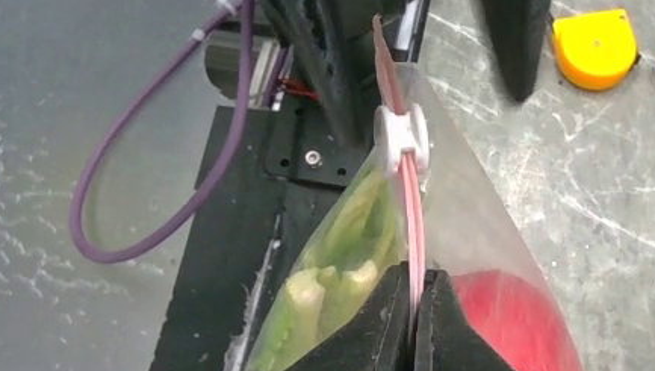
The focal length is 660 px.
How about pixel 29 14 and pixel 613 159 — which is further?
pixel 29 14

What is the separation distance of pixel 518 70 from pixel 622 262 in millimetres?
318

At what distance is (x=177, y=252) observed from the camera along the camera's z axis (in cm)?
46.0

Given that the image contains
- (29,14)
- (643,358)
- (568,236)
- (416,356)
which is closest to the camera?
(416,356)

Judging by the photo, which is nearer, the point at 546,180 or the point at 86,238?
the point at 546,180

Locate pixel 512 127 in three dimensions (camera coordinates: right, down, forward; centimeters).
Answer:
(13.3, -4.2, 45.9)

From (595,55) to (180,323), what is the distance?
33.7 centimetres

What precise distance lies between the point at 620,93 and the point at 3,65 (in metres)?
0.459

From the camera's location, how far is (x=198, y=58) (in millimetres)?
513

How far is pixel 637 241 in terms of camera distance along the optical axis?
0.415 meters

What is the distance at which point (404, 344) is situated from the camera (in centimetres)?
10.0

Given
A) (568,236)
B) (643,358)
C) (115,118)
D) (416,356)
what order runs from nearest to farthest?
(416,356) → (643,358) → (568,236) → (115,118)

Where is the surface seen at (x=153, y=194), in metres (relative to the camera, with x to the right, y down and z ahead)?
(-0.116, 0.007, 0.478)

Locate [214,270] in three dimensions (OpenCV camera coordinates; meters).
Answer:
(-0.072, 0.056, 0.449)

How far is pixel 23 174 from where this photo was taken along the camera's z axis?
499mm

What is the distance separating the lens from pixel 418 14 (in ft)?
1.637

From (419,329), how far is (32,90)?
0.486 metres

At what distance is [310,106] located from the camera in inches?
18.78

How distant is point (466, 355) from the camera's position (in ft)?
0.298

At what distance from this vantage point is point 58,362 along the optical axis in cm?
44.5

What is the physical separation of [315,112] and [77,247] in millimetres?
182

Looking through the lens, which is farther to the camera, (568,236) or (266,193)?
(266,193)

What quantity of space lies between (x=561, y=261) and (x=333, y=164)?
16.9cm
